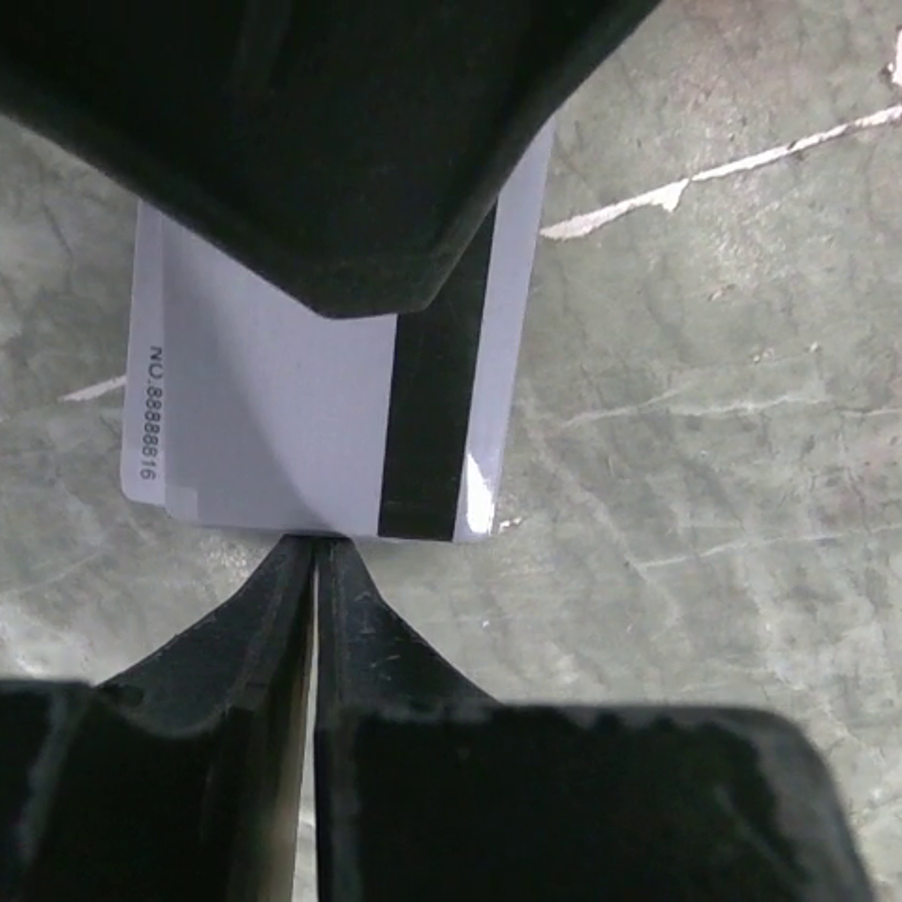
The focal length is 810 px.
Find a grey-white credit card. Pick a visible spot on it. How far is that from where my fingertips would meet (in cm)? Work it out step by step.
Where the fingertips would meet: pixel (317, 551), depth ≈ 14.9 cm
Grey-white credit card: pixel (316, 423), depth ≈ 13.0 cm
Ahead = object depth - fingertip depth = 13.0 - 14.9 = -1.9 cm
Right of the fingertips ≈ 0.1 cm
Down from the fingertips ≈ -2.3 cm
Distance = √(ahead² + right² + down²) = √((-1.9)² + 0.1² + (-2.3)²) = 3.0 cm
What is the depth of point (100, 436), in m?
0.14
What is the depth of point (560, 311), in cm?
13.5
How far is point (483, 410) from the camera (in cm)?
12.8
